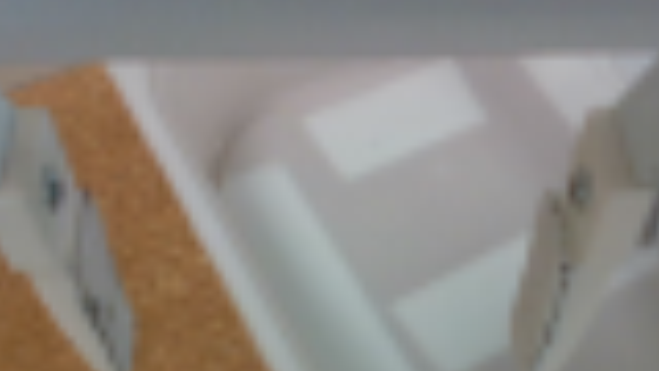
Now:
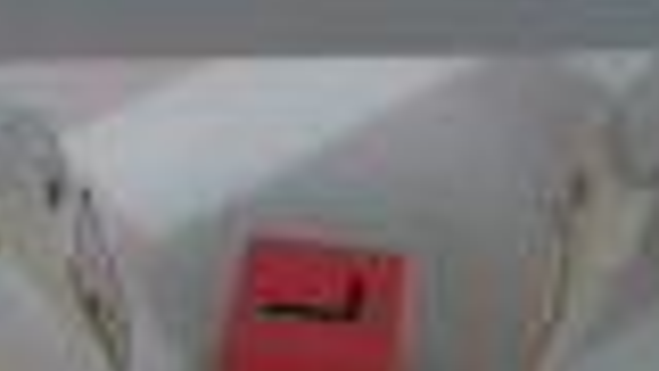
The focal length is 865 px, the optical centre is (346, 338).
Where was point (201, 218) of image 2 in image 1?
[471, 368]
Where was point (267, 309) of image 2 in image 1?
out of view
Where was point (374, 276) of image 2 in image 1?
out of view
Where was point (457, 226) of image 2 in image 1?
out of view
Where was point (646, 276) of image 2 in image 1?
out of view
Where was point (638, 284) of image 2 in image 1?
out of view
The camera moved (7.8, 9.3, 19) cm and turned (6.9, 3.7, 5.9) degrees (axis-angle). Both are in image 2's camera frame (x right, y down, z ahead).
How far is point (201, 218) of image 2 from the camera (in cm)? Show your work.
Match in image 1: (471, 368)
Lens distortion: small
Corrected for the turn = (471, 368) rotated by (-6.9, -3.7, -5.9) degrees = (423, 462)
Disparity in y = 462 - 218 = 244 px
Pixels from centre = 462 - 338 = 124 px
Depth = (focal length · move down - pixels from centre · move ahead) / disparity = (865 · 9.3 - 124 · 19) / 244 = (8044.5 - 2356) / 244 = 5688.5 / 244 = 23.3 cm
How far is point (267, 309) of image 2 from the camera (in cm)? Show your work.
Match in image 1: out of view, so can't triangulate
Depth ≈ 17.6 cm
